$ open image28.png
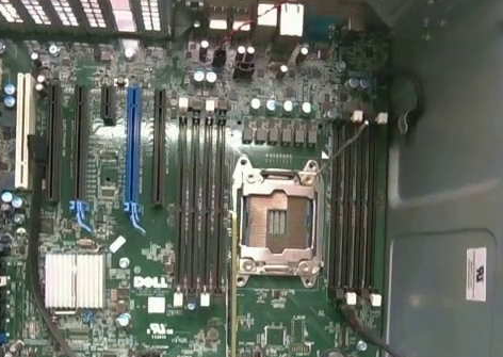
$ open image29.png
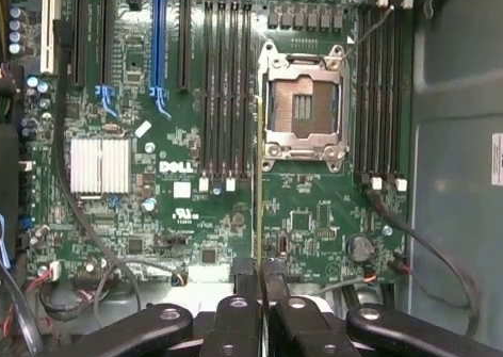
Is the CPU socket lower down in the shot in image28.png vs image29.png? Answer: Yes
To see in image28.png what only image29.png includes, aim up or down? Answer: Down
